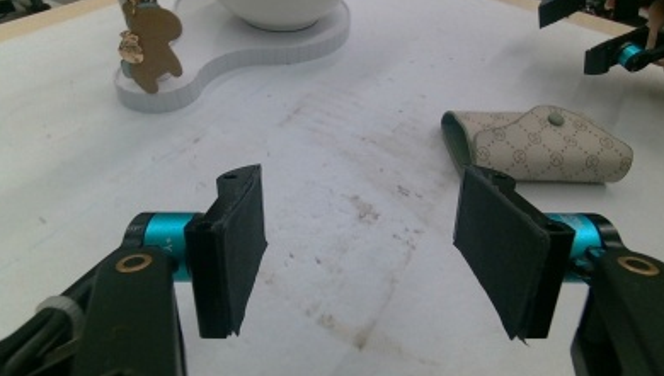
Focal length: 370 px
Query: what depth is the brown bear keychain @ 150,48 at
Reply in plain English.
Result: Maybe 230 millimetres.
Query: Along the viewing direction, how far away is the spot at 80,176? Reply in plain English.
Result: Depth: 213 millimetres.
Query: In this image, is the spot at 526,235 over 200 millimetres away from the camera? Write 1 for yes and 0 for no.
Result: 0
